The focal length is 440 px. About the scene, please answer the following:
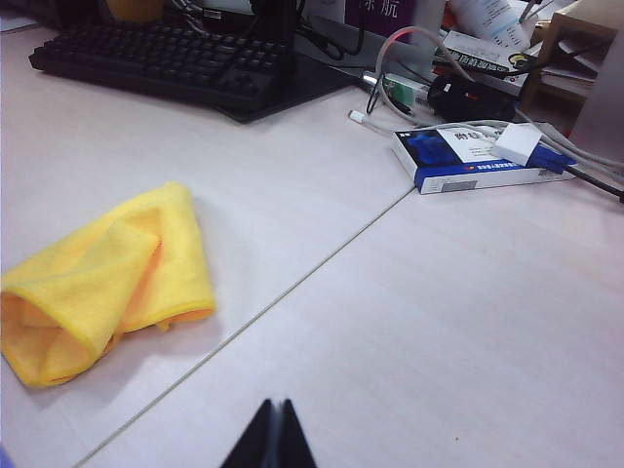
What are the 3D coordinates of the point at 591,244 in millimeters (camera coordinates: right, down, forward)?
(264, 11, 429)

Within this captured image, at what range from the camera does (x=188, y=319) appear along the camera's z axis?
33.5 centimetres

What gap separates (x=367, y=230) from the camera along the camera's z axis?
0.427 m

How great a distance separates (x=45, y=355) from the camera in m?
0.293

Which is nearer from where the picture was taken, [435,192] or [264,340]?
[264,340]

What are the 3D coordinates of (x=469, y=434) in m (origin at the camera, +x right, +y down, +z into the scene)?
(0.097, 0.129, 0.284)

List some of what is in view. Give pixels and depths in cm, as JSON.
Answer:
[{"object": "rag", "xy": [107, 277], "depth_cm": 30.5}]

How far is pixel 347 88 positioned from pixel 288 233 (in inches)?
13.37

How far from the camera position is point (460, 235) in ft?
1.408

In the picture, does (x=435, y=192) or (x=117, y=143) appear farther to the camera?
(x=117, y=143)

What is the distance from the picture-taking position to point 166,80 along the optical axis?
0.579 m

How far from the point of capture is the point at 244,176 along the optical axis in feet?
1.587

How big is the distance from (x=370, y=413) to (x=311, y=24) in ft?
1.905

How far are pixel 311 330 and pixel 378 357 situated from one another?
54 mm

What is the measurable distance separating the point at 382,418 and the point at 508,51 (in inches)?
21.06

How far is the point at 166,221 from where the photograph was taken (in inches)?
13.60

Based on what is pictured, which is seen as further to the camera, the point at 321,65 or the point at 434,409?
the point at 321,65

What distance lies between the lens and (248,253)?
0.396 m
